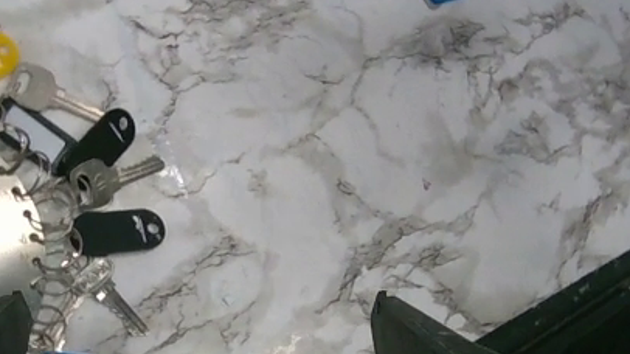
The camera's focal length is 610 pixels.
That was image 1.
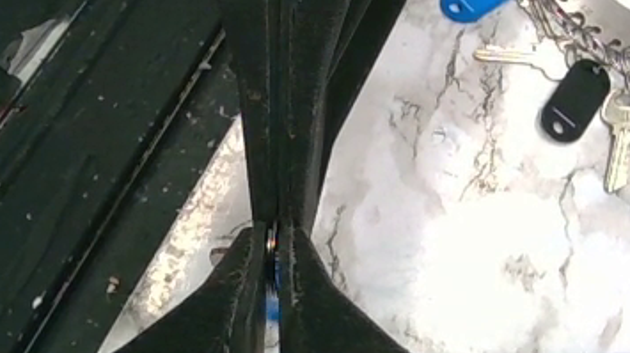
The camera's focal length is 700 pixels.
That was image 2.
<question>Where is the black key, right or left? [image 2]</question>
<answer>right</answer>
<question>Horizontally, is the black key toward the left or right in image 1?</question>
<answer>left</answer>
